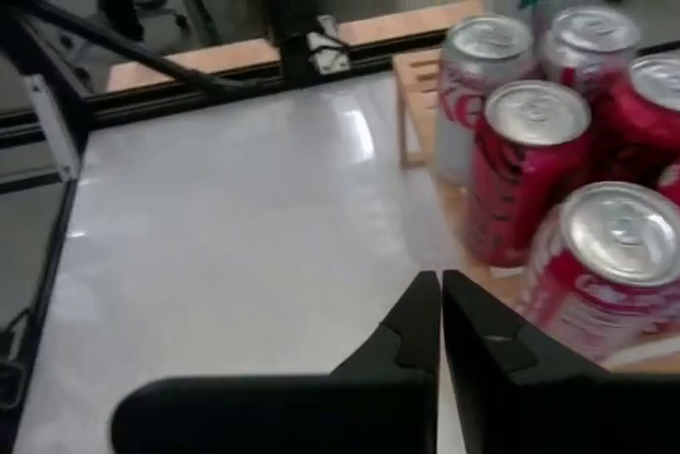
Need to know how long the cans is before moving on. Use centimetres. Answer: 12.5
For a 10 centimetres opening, is the cans narrow enough? Write 1 for yes and 0 for no. Answer: 1
